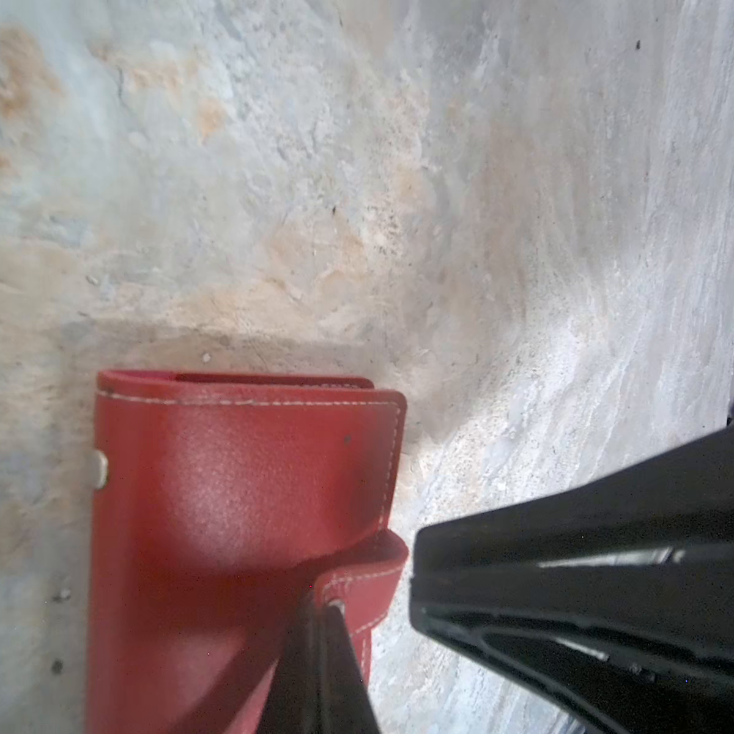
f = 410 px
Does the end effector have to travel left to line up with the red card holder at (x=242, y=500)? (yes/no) yes
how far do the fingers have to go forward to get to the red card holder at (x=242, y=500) Approximately 1.0cm.
